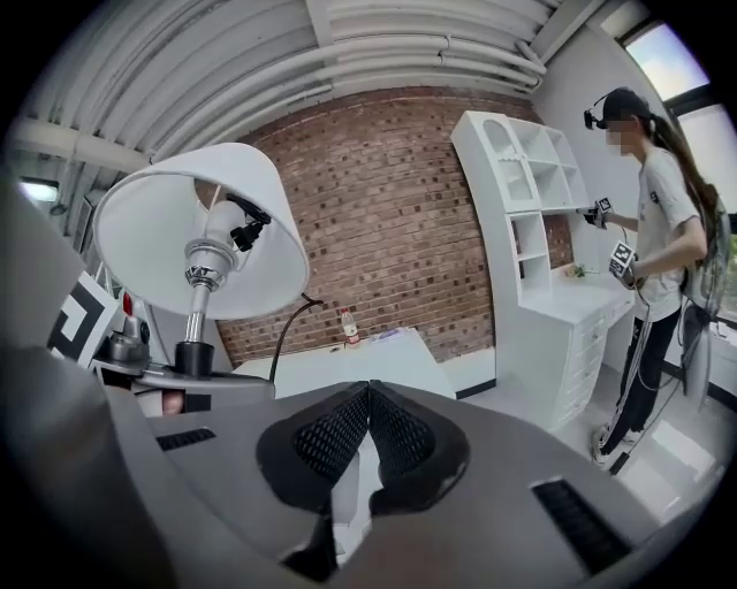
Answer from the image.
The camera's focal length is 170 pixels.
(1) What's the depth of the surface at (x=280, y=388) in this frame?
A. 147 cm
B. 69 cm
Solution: B.
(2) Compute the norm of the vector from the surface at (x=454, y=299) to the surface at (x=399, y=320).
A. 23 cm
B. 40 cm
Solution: B.
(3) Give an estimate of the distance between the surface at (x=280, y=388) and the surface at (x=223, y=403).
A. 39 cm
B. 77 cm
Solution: B.
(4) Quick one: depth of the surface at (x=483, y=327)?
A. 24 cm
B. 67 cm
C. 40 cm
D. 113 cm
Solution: D.
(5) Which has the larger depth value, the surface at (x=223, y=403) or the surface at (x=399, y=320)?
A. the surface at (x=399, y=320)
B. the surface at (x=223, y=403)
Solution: A.
